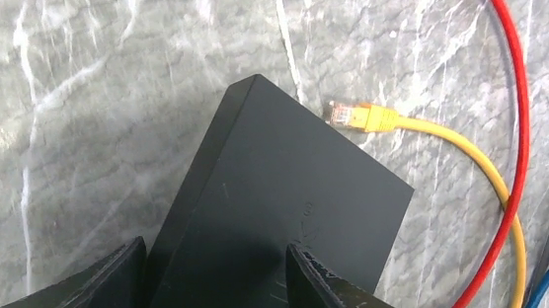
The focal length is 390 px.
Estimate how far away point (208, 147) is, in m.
0.15
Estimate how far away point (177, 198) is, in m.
0.15
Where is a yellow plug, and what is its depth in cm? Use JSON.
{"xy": [372, 118], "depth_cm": 19.7}
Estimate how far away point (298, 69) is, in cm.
18.0
